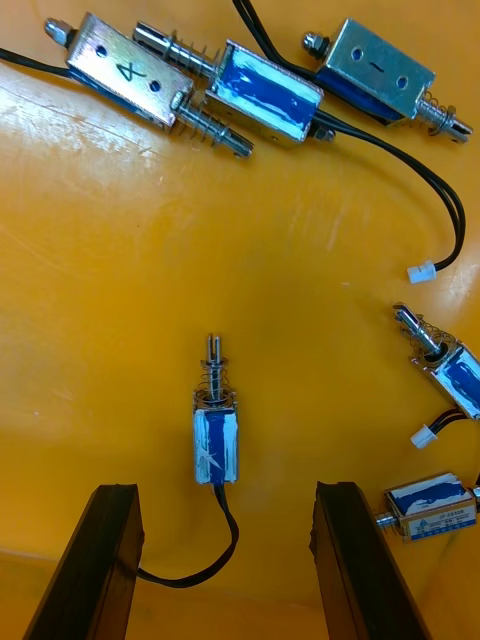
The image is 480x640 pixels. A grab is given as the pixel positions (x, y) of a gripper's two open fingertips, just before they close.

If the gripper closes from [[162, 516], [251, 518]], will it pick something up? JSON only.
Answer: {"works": false, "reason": "slips"}

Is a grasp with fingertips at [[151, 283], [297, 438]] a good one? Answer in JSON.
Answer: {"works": false, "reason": "slips"}

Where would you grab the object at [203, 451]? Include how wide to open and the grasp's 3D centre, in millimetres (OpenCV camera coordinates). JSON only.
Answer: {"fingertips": [[162, 448], [265, 443]], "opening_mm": 38, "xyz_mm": [-6, 50, 144]}

